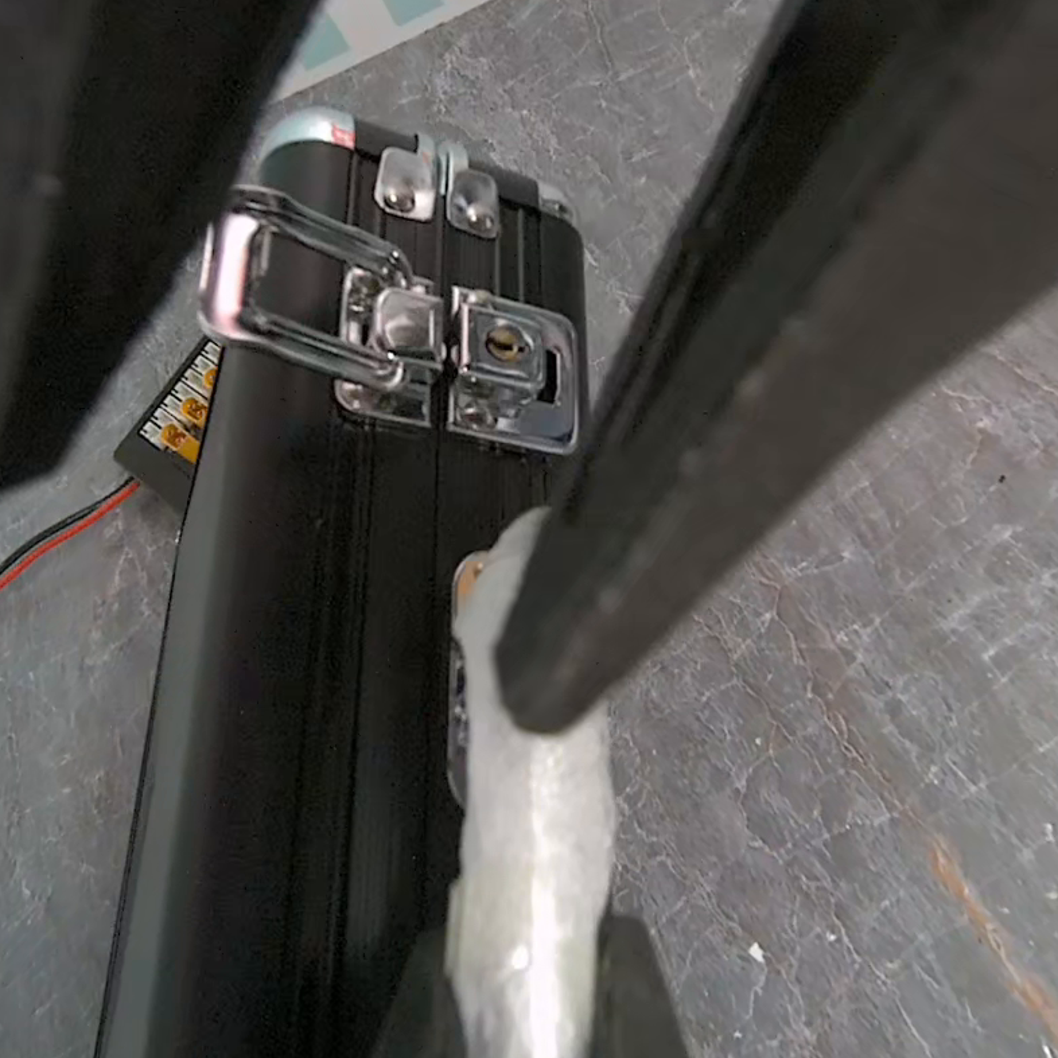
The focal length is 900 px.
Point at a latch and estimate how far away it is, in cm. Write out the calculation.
Position in the image: (399, 342)
Edges: (358, 416), (417, 277)
Size in pixels = √((417 - 358)² + (416 - 277)²) = 151 px
True size ≈ 2.6 cm
Distance = focal length · true size / size in pixels = 900 · 2.6 / 151 = 15.5 cm
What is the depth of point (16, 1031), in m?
0.32
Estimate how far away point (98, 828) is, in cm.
34.1
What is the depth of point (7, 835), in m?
0.35
